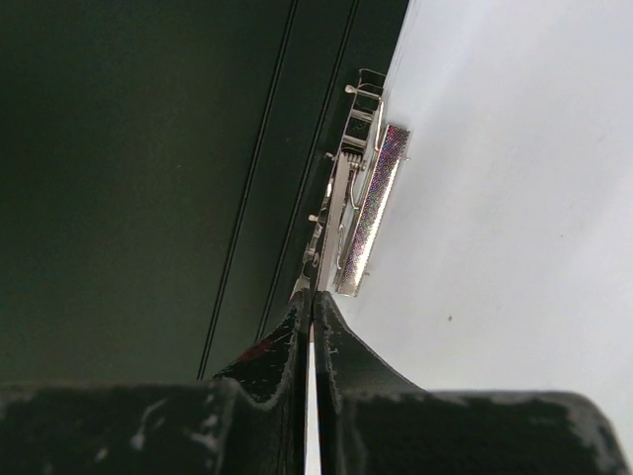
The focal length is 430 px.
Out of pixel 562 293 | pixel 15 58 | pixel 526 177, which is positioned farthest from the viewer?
pixel 562 293

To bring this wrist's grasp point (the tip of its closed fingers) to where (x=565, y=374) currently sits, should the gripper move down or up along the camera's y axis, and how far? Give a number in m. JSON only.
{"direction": "down", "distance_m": 0.047}

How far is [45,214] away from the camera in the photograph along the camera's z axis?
0.520 feet

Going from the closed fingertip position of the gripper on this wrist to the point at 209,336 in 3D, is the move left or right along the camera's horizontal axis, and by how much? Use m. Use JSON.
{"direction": "left", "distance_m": 0.044}

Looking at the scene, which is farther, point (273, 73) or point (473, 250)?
point (473, 250)

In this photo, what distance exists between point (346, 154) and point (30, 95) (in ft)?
0.36

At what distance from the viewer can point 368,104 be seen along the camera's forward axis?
0.514ft

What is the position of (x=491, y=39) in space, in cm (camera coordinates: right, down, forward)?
(6.4, -7.2, 15.4)

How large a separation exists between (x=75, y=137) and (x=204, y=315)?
82 mm

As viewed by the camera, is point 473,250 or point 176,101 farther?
point 473,250

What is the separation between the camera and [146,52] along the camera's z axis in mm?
145

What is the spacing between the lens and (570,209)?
0.18m

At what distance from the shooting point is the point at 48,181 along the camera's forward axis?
0.15m

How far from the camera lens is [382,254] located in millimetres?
177

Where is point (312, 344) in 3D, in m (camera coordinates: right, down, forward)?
(-0.001, 0.025, 0.099)

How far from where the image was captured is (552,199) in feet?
0.58

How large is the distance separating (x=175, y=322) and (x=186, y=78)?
96 millimetres

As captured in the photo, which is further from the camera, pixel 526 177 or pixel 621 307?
pixel 621 307

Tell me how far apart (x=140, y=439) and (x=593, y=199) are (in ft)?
0.65

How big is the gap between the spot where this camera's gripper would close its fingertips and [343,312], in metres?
0.04

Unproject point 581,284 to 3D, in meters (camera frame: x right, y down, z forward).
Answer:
(0.121, 0.021, 0.191)

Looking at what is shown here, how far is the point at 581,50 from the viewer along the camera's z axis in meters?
0.16

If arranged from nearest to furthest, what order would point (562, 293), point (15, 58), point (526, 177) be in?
point (15, 58) < point (526, 177) < point (562, 293)

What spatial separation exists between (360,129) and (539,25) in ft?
0.25

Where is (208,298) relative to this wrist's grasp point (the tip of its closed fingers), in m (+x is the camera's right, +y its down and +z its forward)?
(-0.043, 0.003, 0.027)

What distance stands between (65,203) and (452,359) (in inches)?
6.89

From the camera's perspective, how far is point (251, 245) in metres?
0.17
